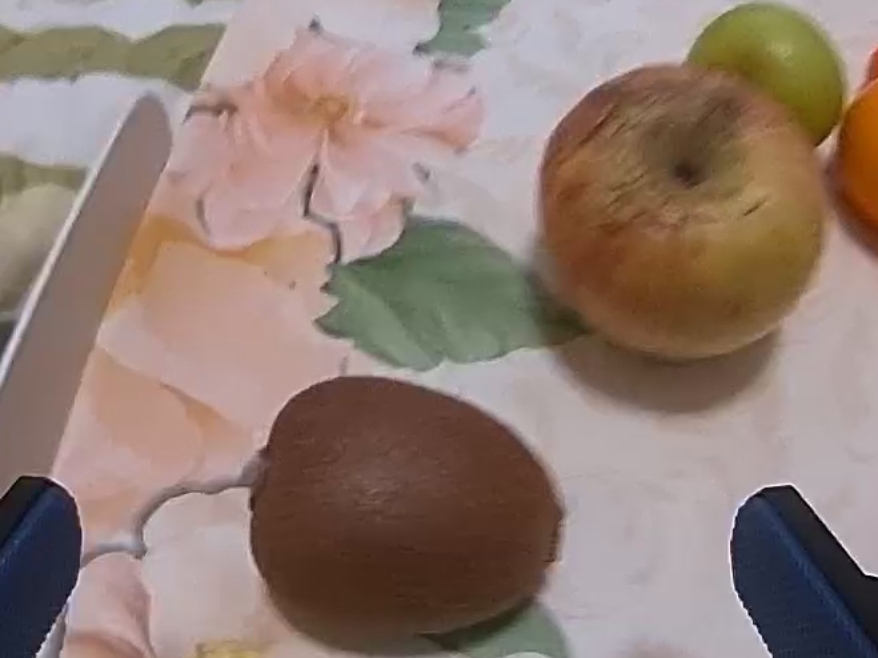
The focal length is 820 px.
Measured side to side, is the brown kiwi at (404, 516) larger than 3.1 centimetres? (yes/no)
yes

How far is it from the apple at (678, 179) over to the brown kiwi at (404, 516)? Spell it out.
nine centimetres

